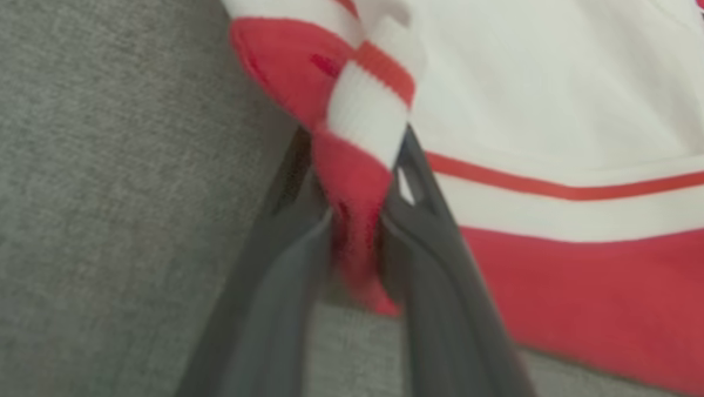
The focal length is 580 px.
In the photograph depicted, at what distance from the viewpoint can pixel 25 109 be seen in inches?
3.83

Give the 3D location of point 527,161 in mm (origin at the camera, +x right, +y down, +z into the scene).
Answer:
(44, -10, 145)

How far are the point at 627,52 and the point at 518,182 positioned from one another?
0.056 meters

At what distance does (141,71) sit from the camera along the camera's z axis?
107 mm

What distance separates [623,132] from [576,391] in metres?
0.069

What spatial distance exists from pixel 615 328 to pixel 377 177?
0.104 metres

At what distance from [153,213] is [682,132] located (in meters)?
0.145

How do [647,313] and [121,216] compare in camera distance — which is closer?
[121,216]

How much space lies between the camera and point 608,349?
15.6 centimetres

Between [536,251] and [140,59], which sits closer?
[140,59]

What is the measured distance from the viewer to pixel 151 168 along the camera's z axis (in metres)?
0.107

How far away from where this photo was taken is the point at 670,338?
16.5 cm

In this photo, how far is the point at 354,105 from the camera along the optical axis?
84mm

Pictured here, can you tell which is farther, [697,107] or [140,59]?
[697,107]

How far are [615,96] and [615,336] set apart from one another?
2.51 inches

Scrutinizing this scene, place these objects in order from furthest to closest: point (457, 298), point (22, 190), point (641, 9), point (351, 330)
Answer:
1. point (641, 9)
2. point (351, 330)
3. point (22, 190)
4. point (457, 298)

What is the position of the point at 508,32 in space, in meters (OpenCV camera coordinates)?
(0.041, -0.043, 0.144)

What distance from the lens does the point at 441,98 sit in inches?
5.26

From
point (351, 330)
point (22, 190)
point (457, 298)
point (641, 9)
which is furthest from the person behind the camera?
point (641, 9)

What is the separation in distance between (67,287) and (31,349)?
11 millimetres

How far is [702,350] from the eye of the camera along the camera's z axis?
0.170m

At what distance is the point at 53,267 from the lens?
9.9cm

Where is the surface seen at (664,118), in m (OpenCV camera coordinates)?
(0.090, -0.023, 0.163)
